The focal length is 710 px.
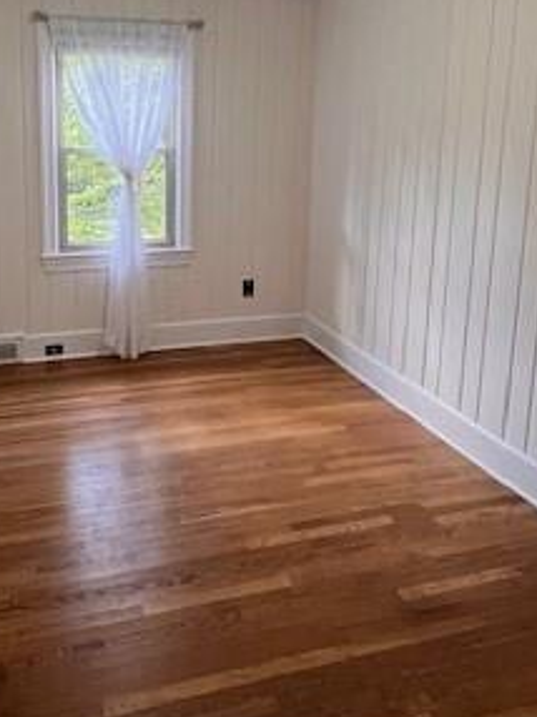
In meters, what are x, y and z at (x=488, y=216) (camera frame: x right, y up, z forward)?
(0.96, 0.65, 3.20)

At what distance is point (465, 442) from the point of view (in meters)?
3.57

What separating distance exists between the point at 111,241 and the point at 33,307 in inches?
24.4

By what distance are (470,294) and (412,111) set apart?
0.99 m

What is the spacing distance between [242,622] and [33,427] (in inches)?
63.2

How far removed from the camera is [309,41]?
171 inches

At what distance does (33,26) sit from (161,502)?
105 inches

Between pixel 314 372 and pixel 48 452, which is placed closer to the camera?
pixel 48 452

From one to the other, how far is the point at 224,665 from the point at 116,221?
8.95 feet

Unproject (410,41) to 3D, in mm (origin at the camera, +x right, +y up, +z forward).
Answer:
(728, 1638, 3500)

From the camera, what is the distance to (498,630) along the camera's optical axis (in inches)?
98.6

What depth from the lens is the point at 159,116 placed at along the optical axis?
4.05m

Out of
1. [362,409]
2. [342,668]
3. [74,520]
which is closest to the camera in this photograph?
[342,668]

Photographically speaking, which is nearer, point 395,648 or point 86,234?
point 395,648

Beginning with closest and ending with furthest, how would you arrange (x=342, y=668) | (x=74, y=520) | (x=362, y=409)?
(x=342, y=668) → (x=74, y=520) → (x=362, y=409)

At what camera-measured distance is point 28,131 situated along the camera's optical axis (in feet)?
12.7

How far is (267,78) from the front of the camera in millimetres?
4312

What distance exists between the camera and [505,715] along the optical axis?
2198mm

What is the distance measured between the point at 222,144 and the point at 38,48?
1262 millimetres

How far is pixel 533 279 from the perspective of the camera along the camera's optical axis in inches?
119

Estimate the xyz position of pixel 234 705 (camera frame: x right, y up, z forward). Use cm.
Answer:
(-11, -90, 212)

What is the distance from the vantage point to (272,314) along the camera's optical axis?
4.94 metres
